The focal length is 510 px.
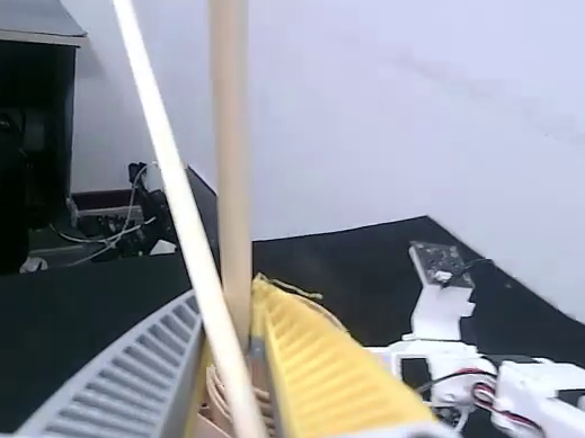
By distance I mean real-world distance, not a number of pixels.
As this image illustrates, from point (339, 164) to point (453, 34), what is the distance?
307mm

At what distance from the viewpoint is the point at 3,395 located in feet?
1.315

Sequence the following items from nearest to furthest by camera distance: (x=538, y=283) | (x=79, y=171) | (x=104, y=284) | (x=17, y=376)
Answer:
1. (x=17, y=376)
2. (x=104, y=284)
3. (x=538, y=283)
4. (x=79, y=171)

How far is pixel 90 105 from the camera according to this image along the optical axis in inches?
57.25

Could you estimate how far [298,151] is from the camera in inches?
40.60

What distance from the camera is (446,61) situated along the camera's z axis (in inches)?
28.85

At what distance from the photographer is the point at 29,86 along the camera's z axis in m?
1.252

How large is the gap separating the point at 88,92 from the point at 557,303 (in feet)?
4.196

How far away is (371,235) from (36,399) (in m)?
0.475

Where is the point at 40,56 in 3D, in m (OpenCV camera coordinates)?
(-0.626, -0.402, 1.223)

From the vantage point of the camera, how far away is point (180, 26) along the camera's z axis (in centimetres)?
124.7

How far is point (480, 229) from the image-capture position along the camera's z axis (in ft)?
2.452

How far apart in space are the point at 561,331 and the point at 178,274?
1.516ft

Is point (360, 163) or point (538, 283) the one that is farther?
point (360, 163)

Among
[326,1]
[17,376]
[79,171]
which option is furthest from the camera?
[79,171]

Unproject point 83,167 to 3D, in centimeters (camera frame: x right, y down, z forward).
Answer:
(-64.5, -16.0, 154.5)

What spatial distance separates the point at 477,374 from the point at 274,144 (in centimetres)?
83.7

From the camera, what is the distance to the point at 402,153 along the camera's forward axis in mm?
829

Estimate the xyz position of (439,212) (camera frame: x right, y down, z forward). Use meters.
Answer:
(0.222, -0.011, 0.799)

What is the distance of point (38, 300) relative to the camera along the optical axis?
1.609ft

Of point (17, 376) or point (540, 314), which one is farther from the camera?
point (540, 314)

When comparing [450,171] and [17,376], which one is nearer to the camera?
[17,376]

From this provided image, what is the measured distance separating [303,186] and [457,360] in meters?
0.741
